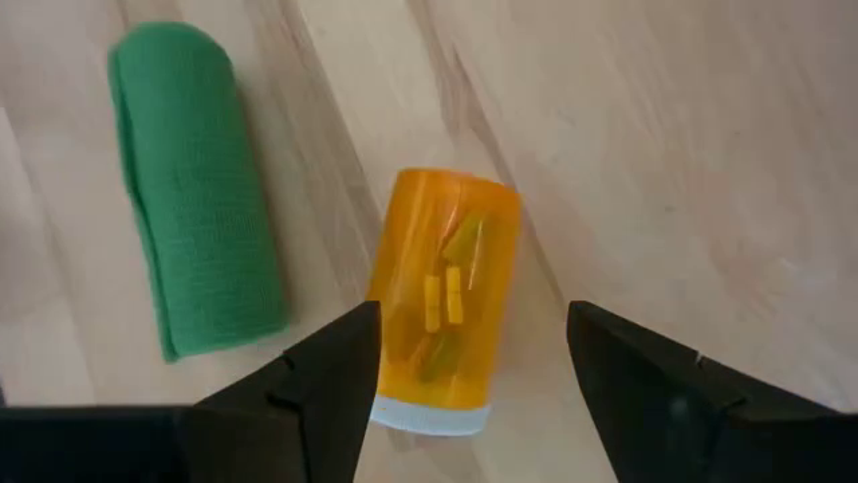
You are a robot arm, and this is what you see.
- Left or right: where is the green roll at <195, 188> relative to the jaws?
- Left
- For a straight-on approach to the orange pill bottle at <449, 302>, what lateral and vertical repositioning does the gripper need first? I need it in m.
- Left 0.006 metres / up 0.004 metres
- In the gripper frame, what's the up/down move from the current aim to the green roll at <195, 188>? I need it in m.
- Up 0.024 metres
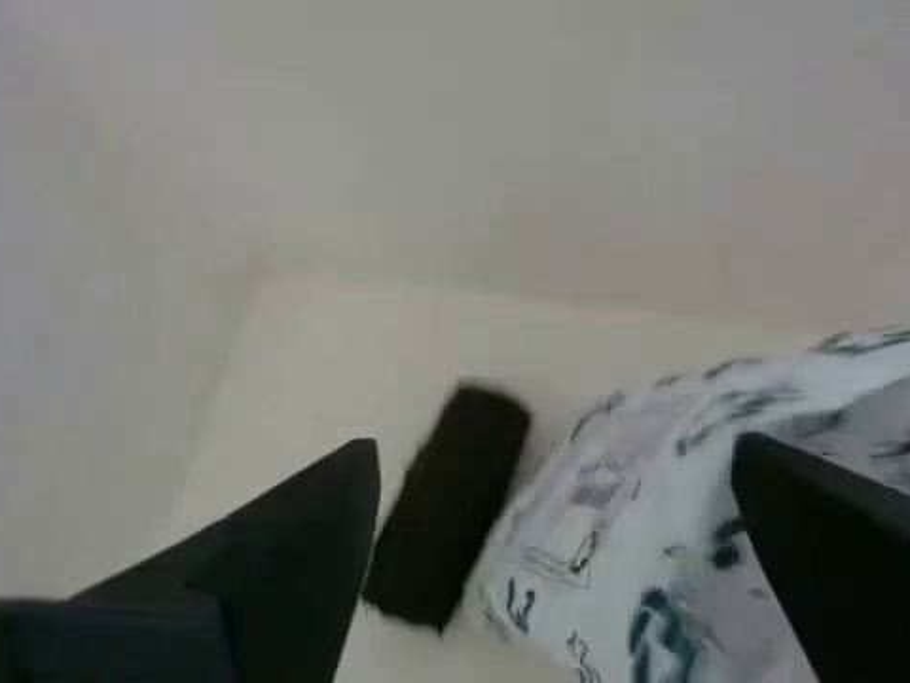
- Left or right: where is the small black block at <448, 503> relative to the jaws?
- Left
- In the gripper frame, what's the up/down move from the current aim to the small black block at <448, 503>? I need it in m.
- Down 0.108 metres
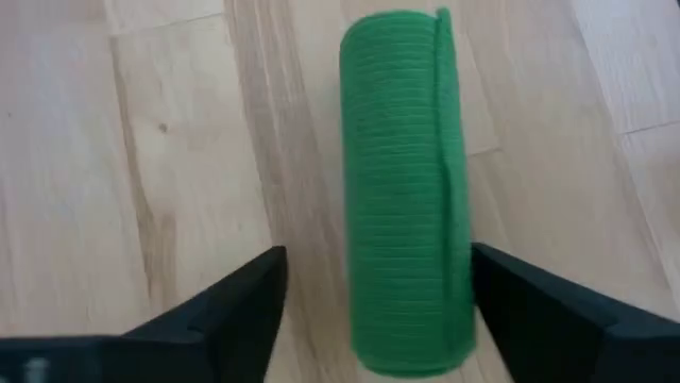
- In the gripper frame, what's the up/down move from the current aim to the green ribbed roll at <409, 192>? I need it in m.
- Up 0.025 metres
